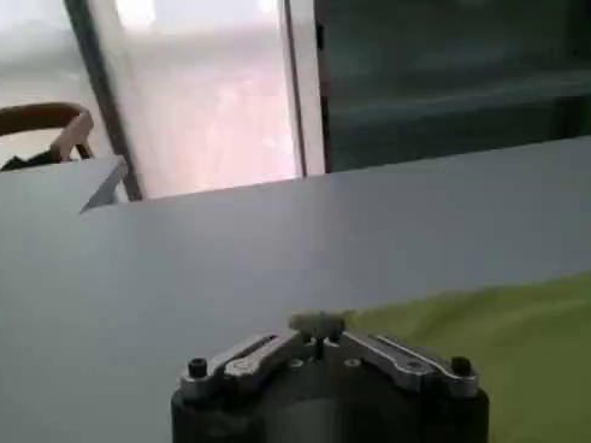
Question: Does the camera see the spot at pixel (206, 237) at a greater distance than the spot at pixel (265, 284)? Answer in JSON.
Answer: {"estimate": true}

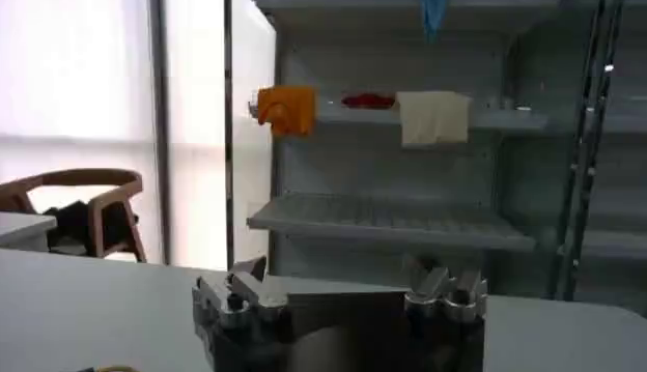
Question: Does the camera see the spot at pixel (298, 125) at a greater distance than the spot at pixel (468, 145)? Answer in JSON.
Answer: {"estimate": false}

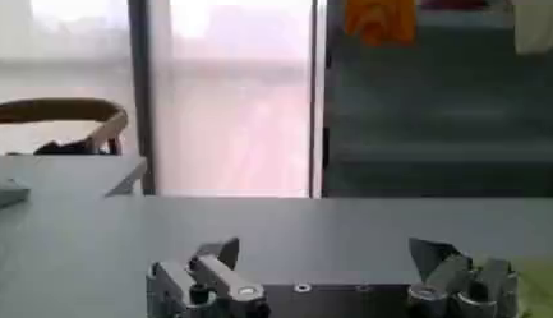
Question: Does the camera see the spot at pixel (36, 47) at a greater distance than the spot at pixel (510, 147)? Answer in JSON.
Answer: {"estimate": true}

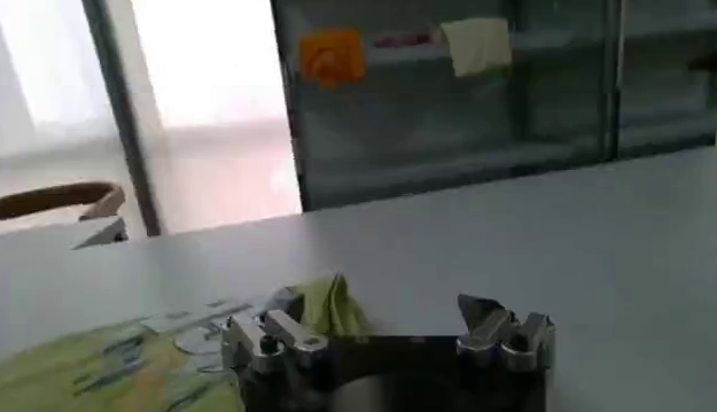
Question: Does the camera see the spot at pixel (263, 211) at a greater distance than the spot at pixel (657, 310)? Answer in JSON.
Answer: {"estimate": true}

